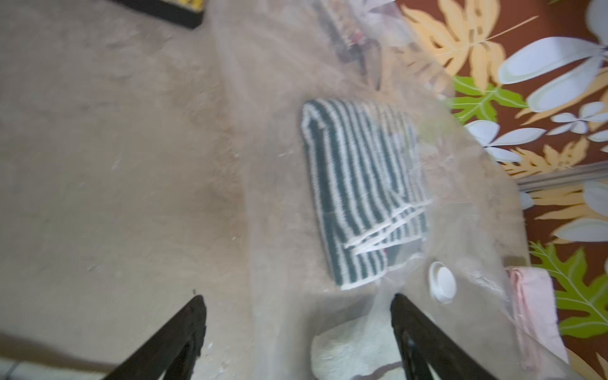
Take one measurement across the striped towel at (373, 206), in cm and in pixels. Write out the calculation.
True size: about 19.7 cm
Opposite edges: (350, 101), (387, 270)
Apparent size = sqrt((387 - 350)^2 + (270 - 101)^2) = 173 px
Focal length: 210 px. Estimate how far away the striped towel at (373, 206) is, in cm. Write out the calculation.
Distance from the camera = focal length * true size / apparent size = 210 * 19.7 / 173 = 23.9 cm
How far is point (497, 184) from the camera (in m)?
0.56
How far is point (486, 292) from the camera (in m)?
0.41
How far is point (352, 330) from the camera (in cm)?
20.2
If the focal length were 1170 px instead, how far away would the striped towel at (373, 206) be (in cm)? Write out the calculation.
Distance from the camera = focal length * true size / apparent size = 1170 * 19.7 / 173 = 133.2 cm
